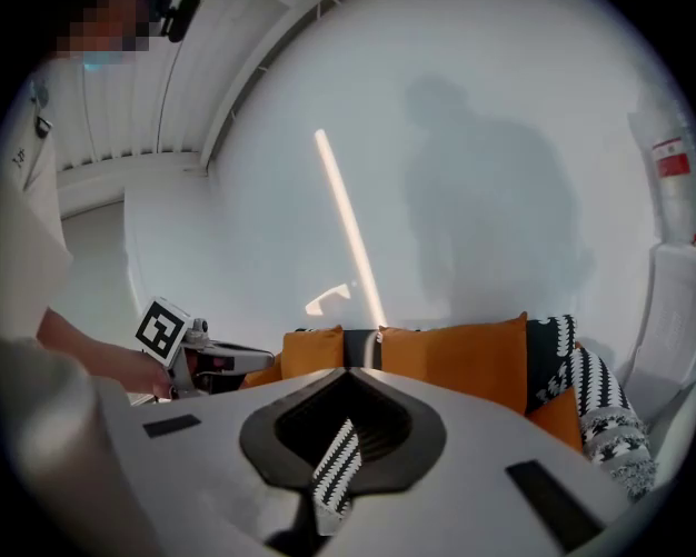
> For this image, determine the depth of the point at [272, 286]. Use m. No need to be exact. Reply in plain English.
From the viewpoint of this photo, the point at [272, 286] is 1.2 m away.
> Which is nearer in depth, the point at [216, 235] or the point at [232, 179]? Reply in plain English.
Between the point at [216, 235] and the point at [232, 179], the one more in the foreground is the point at [232, 179].
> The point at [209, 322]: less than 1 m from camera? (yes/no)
no
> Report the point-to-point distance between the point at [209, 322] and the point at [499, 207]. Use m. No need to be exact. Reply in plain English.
From the point at [209, 322] to the point at [499, 207] it is 2.1 m.
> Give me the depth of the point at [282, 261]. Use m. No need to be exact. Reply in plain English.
In this image, the depth of the point at [282, 261] is roughly 1.1 m.
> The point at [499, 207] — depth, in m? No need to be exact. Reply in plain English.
The point at [499, 207] has a depth from the camera of 0.4 m.
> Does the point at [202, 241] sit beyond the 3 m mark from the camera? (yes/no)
no
